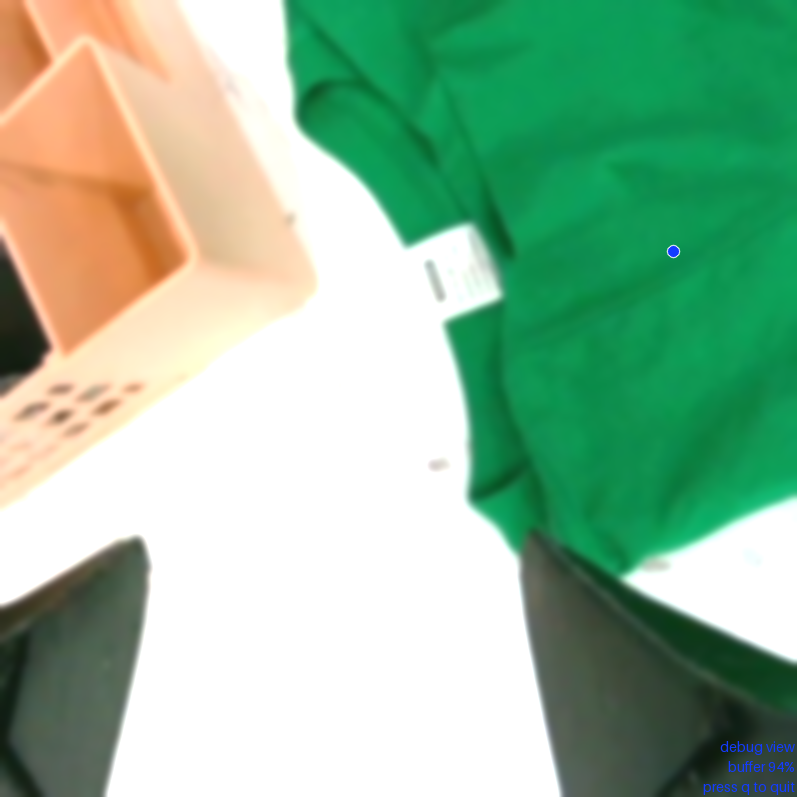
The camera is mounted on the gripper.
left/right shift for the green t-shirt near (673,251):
Right: 11 cm.
